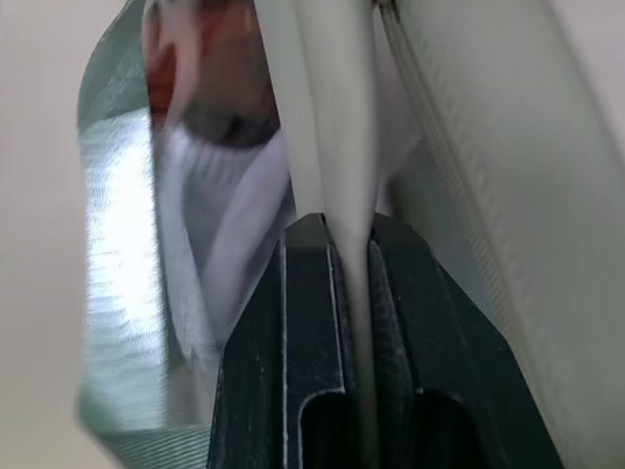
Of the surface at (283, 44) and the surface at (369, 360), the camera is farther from the surface at (283, 44).
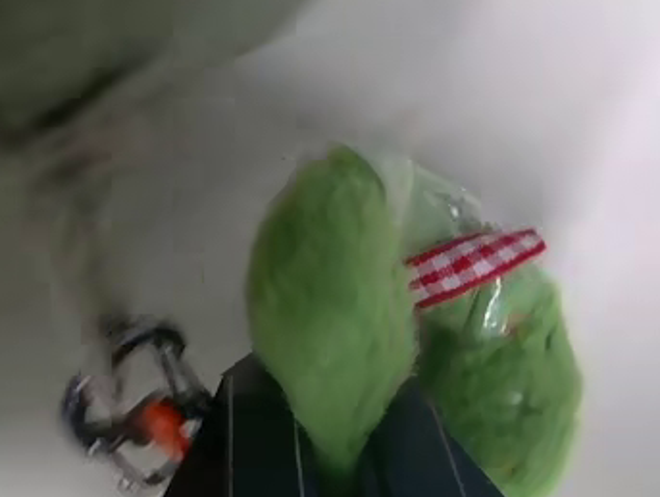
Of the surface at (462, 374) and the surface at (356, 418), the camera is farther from the surface at (462, 374).
